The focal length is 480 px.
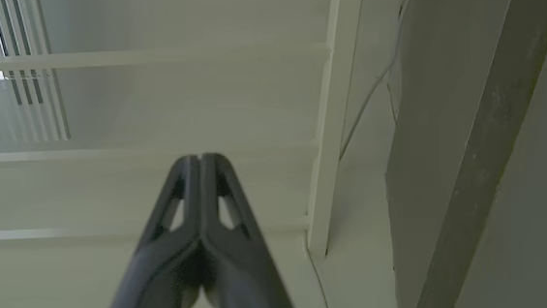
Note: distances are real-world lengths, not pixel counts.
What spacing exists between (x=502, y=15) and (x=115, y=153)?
2.179 ft

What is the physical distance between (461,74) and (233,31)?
44.8 centimetres

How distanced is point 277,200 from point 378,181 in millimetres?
235

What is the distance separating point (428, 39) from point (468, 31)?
0.124 m

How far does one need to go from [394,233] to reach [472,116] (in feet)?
1.317

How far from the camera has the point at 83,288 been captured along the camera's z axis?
97.9 cm

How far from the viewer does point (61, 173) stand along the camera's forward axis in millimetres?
1010

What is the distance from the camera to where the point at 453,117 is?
32.27 inches

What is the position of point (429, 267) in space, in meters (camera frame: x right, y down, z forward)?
(0.279, 0.207, 0.935)

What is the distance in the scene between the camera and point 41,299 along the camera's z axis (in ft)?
3.149

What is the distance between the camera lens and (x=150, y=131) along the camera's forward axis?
108.1 cm

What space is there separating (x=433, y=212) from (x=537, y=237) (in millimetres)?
176

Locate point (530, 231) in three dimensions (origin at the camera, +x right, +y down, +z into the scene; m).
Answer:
(0.374, 0.113, 0.777)

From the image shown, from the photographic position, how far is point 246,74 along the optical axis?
1.055 metres

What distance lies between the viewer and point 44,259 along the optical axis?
38.56 inches

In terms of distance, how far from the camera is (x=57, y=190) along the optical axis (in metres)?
1.002

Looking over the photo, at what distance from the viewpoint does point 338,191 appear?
1.101 metres

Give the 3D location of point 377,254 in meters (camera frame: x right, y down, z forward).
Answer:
(0.219, 0.216, 1.092)
